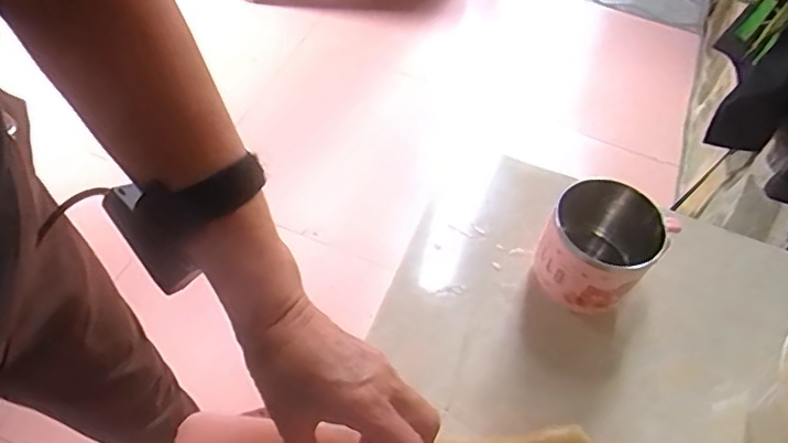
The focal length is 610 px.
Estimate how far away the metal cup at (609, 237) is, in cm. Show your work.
Edge pixels: (643, 193), (548, 295)
Actual size ≈ 10.6 cm
Size in pixels = √((643 − 548)² + (295 − 193)²) = 139 px
Distance = focal length × actual size ÷ size in pixels = 610 × 10.6 ÷ 139 = 46.5 cm
